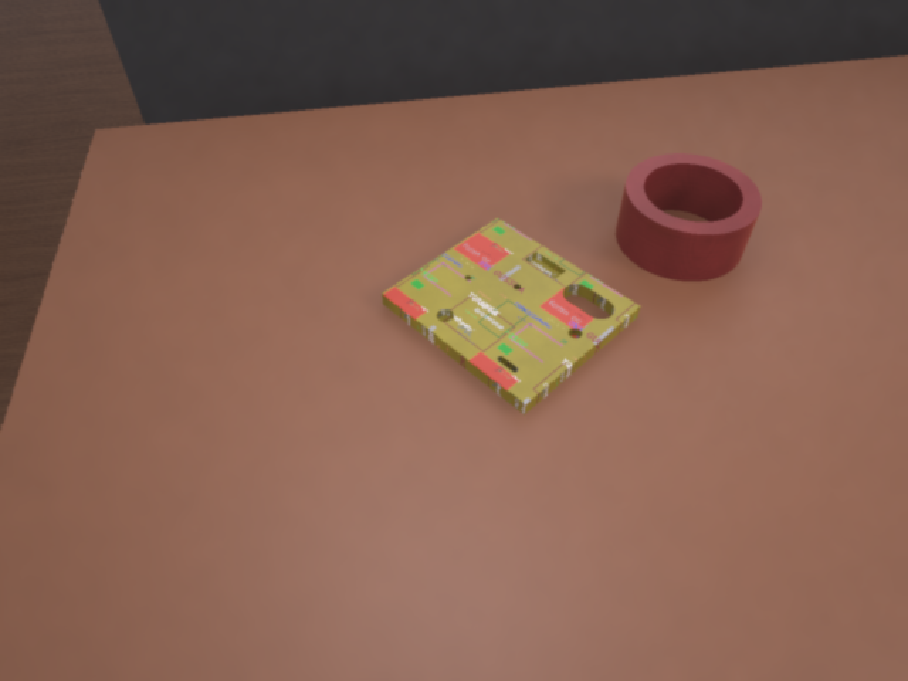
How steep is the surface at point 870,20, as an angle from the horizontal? 90 deg
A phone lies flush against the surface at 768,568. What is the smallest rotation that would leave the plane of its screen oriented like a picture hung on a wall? 90 deg
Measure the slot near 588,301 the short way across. 0.9 in
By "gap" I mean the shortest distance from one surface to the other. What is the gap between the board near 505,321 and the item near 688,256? 1.8 in
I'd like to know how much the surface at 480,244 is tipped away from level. 0 deg
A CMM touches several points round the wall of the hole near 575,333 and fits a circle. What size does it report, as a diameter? 0.4 in
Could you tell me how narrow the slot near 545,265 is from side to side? 0.5 in
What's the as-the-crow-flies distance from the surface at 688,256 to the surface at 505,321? 5.9 in
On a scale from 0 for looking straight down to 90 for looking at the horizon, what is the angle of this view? 41 deg
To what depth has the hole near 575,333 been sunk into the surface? 0.3 in
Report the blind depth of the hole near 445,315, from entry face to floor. 0.3 in
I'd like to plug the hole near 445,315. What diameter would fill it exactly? 0.5 in
